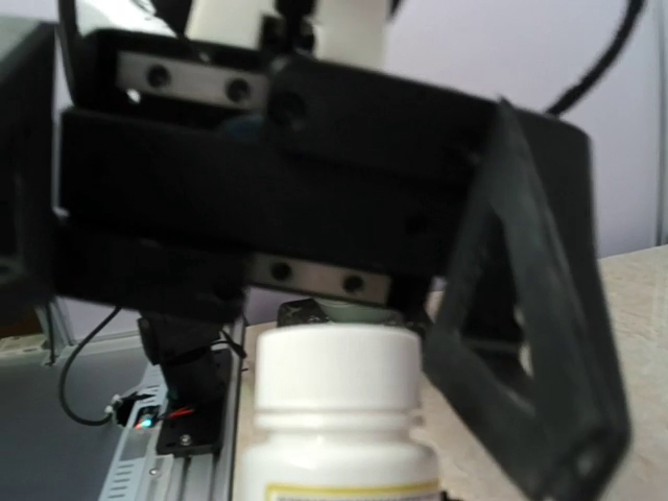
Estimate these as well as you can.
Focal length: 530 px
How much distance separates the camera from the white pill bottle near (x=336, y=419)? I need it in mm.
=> 74
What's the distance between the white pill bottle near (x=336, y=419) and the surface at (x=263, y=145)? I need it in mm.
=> 69
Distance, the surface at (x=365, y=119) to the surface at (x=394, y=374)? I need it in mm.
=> 58
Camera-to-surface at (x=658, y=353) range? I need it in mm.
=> 541
